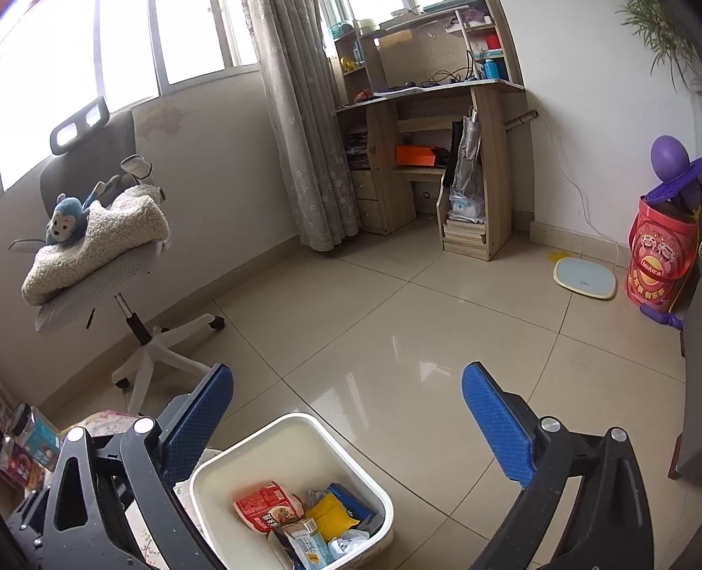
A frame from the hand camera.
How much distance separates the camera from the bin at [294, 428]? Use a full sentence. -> Along the camera's viewing axis, the bin at [294, 428] is 366 mm out.
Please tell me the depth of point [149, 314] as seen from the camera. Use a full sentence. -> From the viewpoint of this photo, point [149, 314] is 1127 mm away.
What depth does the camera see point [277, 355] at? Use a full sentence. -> As far as I can tell, point [277, 355] is 884 mm from the camera.
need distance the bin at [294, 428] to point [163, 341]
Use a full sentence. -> The 3D distance between the bin at [294, 428] and point [163, 341] comes to 775 mm.
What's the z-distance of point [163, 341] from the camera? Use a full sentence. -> In this image, the depth of point [163, 341] is roughly 855 mm.
